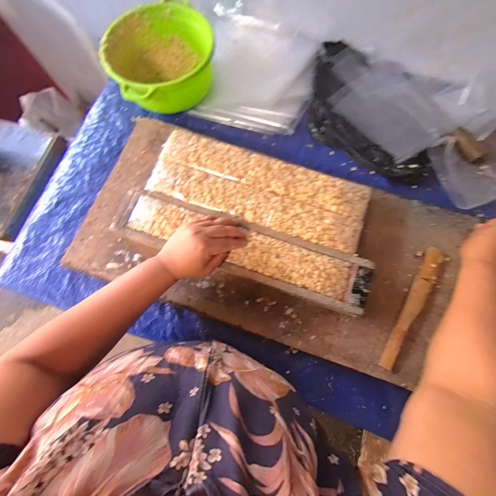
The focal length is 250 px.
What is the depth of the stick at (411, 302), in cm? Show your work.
Opposite edges: (438, 249), (385, 370)
Actual span ≈ 21.4 cm
Span in pixels = √((438 − 385)² + (370 − 249)²) = 132 px
Depth = focal length × actual span ÷ span in pixels = 250 × 21.4 ÷ 132 = 40.5 cm
